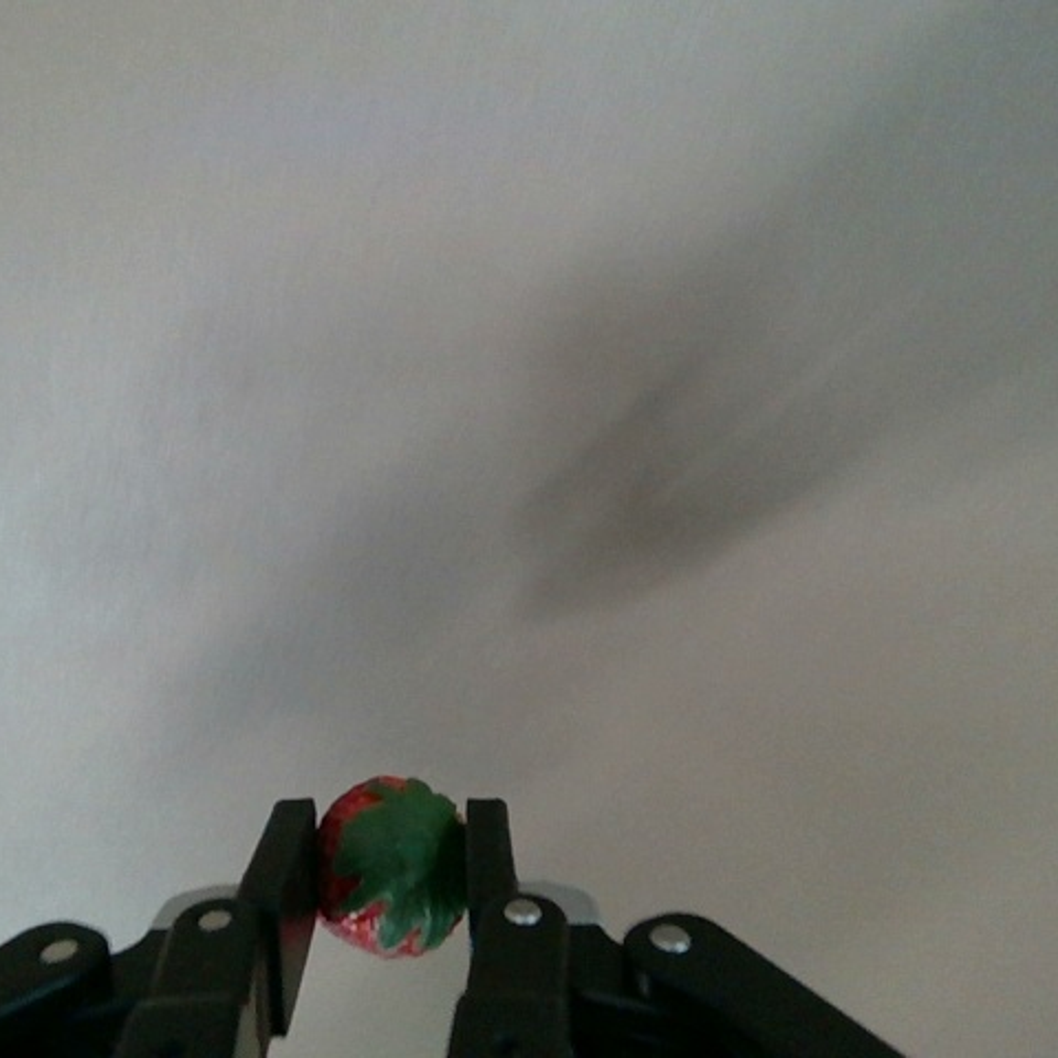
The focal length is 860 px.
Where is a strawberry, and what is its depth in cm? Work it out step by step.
Pixel: (389, 836)
Endpoints: (391, 776), (391, 957)
Span in pixels = 957 - 776 = 181 px
Actual span: about 3.0 cm
Distance from the camera = focal length * actual span / span in pixels = 860 * 3.0 / 181 = 14.3 cm
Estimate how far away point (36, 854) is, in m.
0.285
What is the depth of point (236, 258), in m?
0.191
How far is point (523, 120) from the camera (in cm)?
17.4
